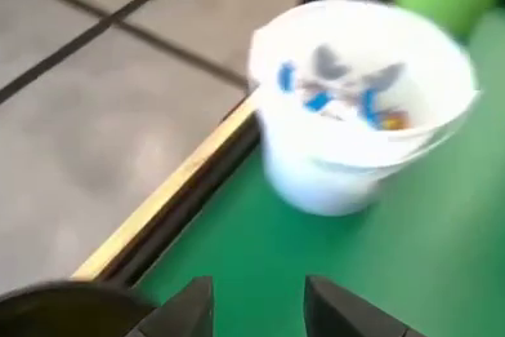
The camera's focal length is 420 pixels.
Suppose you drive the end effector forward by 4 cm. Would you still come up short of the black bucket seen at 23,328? yes
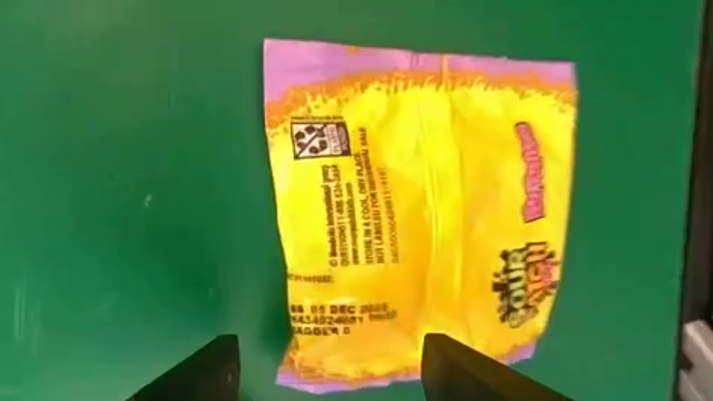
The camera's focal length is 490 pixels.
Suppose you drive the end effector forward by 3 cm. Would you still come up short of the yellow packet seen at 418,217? no
